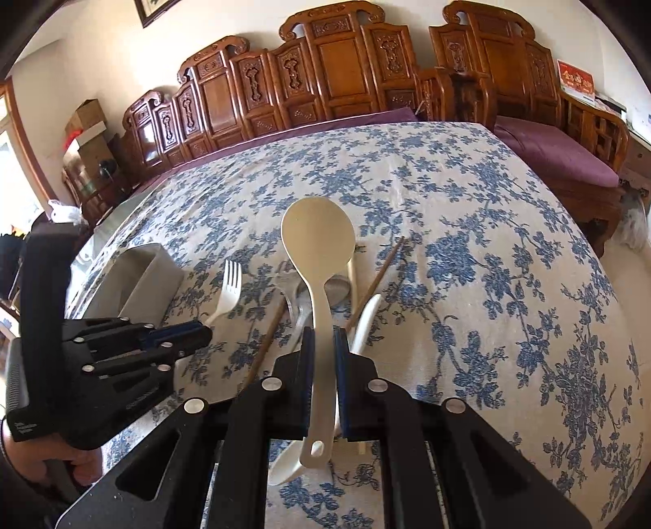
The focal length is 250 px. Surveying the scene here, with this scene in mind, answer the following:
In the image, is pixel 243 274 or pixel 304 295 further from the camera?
pixel 243 274

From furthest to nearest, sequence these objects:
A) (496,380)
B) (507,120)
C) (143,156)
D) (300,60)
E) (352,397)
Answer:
(143,156)
(300,60)
(507,120)
(496,380)
(352,397)

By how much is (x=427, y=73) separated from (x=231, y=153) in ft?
3.09

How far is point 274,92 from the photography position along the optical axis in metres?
1.01

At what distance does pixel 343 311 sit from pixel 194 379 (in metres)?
0.15

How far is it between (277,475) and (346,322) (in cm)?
12.6

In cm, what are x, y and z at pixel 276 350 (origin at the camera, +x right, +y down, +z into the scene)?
(-3.8, 6.1, 19.2)

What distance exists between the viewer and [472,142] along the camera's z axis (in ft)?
1.21

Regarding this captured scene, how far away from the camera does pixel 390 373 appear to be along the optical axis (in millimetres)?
159

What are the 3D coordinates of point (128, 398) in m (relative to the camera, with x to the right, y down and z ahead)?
(-0.099, 0.063, 0.086)

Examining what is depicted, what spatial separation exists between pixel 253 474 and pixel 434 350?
0.15 meters

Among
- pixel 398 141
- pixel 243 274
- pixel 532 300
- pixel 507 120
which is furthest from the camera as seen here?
pixel 507 120

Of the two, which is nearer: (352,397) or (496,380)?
(352,397)

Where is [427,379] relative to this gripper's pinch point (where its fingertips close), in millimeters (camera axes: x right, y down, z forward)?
(68, 34, 19)

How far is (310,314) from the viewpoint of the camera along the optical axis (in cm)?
20.8

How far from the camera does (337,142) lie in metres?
0.47

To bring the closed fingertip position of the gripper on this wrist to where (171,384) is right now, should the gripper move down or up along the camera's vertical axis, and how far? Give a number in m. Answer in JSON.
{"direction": "down", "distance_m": 0.028}

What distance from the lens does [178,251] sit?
338mm

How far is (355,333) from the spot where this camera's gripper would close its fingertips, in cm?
5.6

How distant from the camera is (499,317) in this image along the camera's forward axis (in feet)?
0.53

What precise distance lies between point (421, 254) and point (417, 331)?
0.08 meters

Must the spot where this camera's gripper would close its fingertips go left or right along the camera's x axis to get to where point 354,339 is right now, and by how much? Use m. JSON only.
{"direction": "right", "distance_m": 0.021}

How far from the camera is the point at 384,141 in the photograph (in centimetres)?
43.0

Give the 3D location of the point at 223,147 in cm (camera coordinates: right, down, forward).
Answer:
(-58.8, -74.5, 124.4)

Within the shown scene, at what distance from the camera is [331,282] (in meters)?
0.22

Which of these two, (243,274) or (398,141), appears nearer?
(243,274)

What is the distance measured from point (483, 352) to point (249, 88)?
4.730ft
